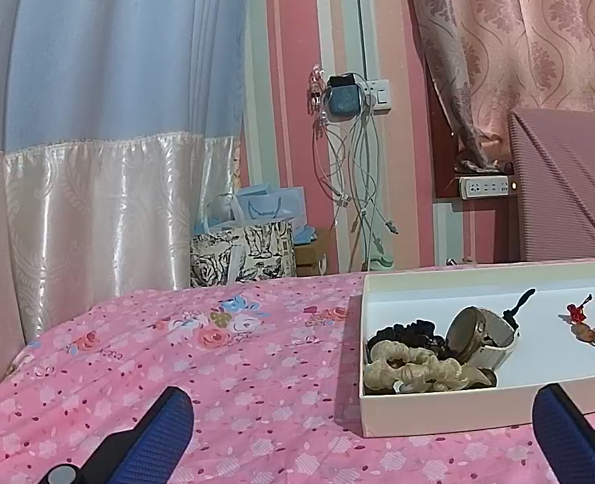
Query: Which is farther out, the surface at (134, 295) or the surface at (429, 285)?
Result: the surface at (134, 295)
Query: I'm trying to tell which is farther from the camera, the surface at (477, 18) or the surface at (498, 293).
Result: the surface at (477, 18)
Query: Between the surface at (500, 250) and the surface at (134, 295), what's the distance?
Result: 102.8 cm
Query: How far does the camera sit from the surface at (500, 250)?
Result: 115.0 cm
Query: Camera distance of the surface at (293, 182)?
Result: 120.9 cm
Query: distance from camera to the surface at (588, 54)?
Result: 93.5 cm
